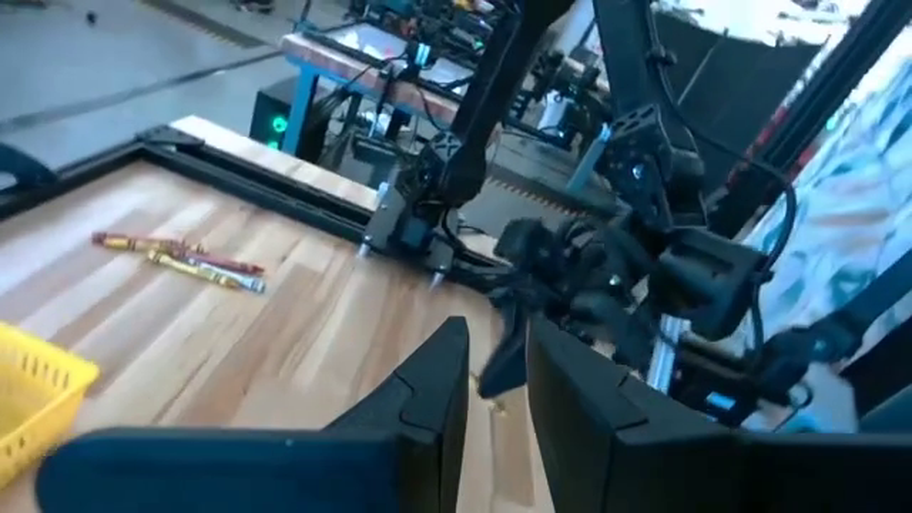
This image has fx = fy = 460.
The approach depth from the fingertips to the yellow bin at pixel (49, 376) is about 15.2 cm.
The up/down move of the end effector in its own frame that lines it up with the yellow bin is 11.5 cm down.
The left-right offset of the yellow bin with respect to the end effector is 27.4 cm to the left.
